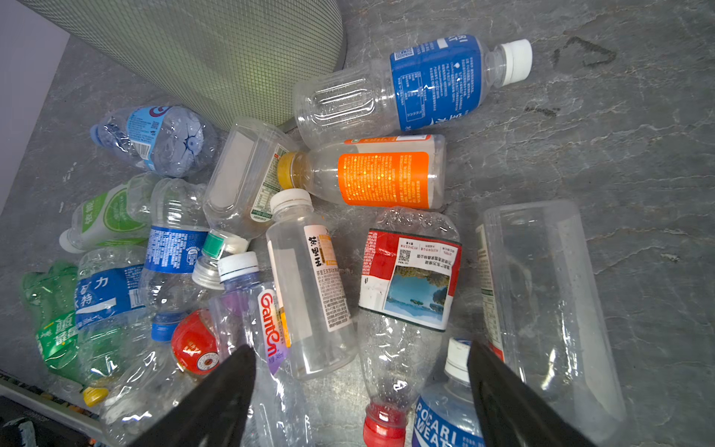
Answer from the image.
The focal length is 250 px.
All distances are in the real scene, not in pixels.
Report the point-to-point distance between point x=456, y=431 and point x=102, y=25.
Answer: 332 millimeters
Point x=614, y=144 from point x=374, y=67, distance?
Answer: 216 millimeters
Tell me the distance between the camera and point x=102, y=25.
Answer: 165 millimeters
